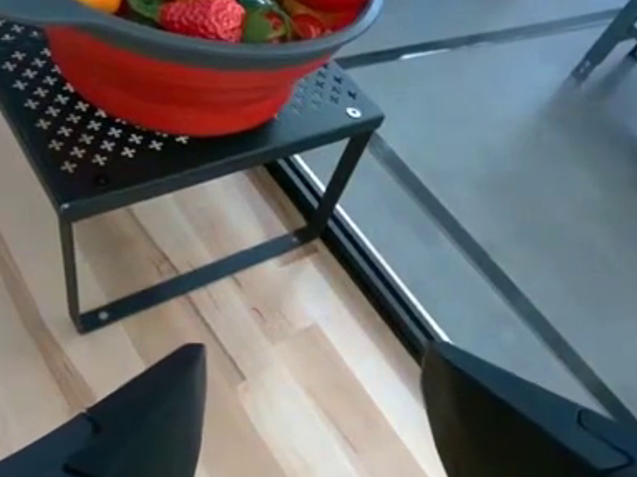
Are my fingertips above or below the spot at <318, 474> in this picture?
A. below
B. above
B.
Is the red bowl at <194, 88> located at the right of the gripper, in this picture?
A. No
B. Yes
A.
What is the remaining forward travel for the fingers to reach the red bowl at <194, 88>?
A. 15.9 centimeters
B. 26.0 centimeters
A.
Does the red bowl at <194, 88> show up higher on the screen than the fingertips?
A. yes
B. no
A.
